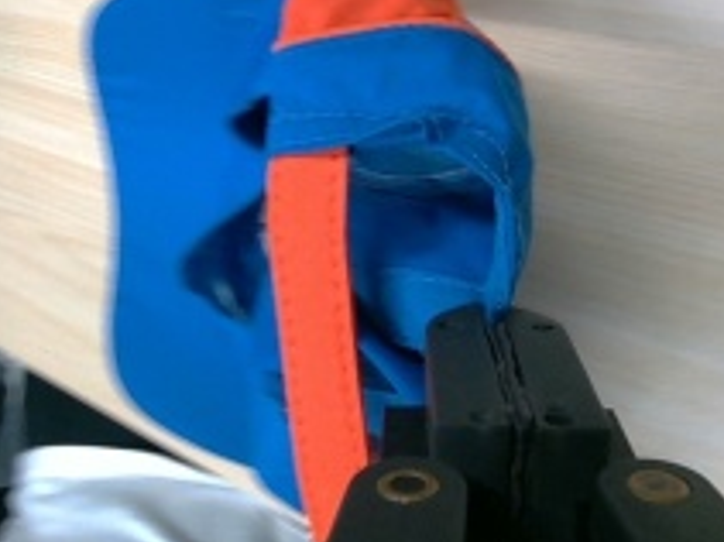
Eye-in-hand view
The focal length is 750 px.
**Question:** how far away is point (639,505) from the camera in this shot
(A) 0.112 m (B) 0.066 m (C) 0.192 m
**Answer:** B

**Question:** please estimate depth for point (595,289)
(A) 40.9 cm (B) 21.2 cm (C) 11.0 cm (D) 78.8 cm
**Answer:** B

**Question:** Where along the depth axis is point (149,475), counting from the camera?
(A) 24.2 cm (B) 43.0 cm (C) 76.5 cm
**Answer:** B

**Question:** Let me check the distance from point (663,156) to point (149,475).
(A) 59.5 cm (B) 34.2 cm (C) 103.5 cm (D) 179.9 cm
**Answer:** B

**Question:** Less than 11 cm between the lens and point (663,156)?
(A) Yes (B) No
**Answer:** B

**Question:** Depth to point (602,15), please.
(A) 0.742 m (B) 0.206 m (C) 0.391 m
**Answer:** B

